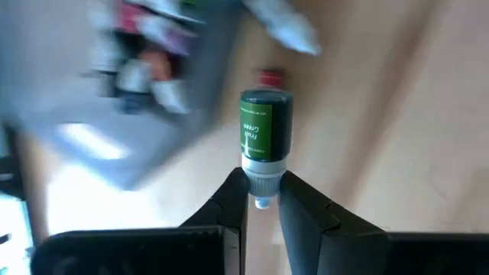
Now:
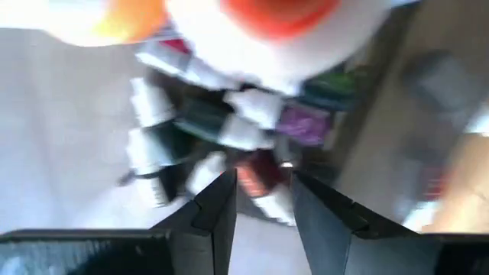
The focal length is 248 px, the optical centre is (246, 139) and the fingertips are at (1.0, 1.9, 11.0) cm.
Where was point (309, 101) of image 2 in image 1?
[183, 26]
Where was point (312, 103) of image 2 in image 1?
[184, 27]
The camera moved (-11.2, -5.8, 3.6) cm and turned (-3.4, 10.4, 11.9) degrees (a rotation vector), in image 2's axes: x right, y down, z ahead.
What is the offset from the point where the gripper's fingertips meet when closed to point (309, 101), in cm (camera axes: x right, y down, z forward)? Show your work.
Same point in image 1: (183, 26)
Lens distortion: small
Without the rotation = (183, 26) rotated by (3.4, -10.4, -11.9) degrees = (103, 20)
Disparity in x = 103 - 309 = -206 px
Pixels from centre = 103 - 246 = -143 px
Depth = (focal length * move right - pixels from centre * move ahead) / disparity = (248 * (-11.2) - (-143) * 3.6) / (-206) = (-2777.6 - (-514.8)) / (-206) = -2262.8 / (-206) = 11.0 cm
Right of the camera = (x - centre x) * depth / focal length = (309 - 246) * 11.0 / 248 = 2.8 cm
Down from the camera = (y - centre y) * depth / focal length = (101 - 139) * 11.0 / 248 = -1.7 cm
From the fingertips = (right, down, depth) - fingertips = (2.8, -1.7, 11.0) - (1.0, 1.9, 11.0) = (1.8, -3.6, 0.0) cm
Between the fingers? no
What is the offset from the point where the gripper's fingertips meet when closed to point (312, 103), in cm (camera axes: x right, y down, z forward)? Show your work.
Same point in image 1: (184, 27)
Lens distortion: small
Without the rotation = (184, 27) rotated by (3.4, -10.4, -11.9) degrees = (104, 21)
Disparity in x = 104 - 312 = -208 px
Pixels from centre = 104 - 246 = -142 px
Depth = (focal length * move right - pixels from centre * move ahead) / disparity = (248 * (-11.2) - (-142) * 3.6) / (-208) = (-2777.6 - (-511.2)) / (-208) = -2266.4 / (-208) = 10.9 cm
Right of the camera = (x - centre x) * depth / focal length = (312 - 246) * 10.9 / 248 = 2.9 cm
Down from the camera = (y - centre y) * depth / focal length = (103 - 139) * 10.9 / 248 = -1.6 cm
From the fingertips = (right, down, depth) - fingertips = (2.9, -1.6, 10.9) - (1.0, 1.9, 11.0) = (1.9, -3.5, -0.1) cm
Between the fingers? no
